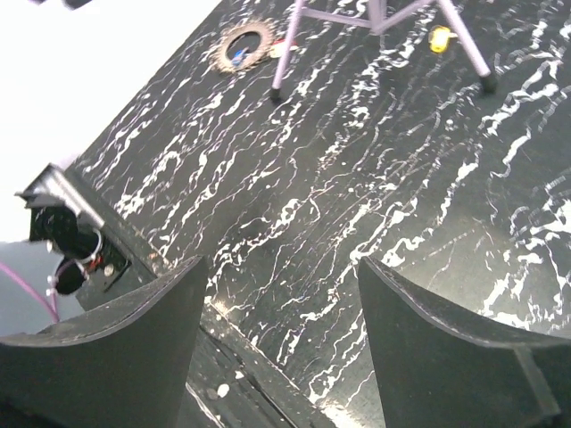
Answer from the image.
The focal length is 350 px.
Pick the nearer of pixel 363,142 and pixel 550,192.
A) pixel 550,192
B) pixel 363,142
A
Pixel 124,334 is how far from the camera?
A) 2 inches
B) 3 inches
B
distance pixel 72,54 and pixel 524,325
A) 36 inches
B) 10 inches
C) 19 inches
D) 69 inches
A
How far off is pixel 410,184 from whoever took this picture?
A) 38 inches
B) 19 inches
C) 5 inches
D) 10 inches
B
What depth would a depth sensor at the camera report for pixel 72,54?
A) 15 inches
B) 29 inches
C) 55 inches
B
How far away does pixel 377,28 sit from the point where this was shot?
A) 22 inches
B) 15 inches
A
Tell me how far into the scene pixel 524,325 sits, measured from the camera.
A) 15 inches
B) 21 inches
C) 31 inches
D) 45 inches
A
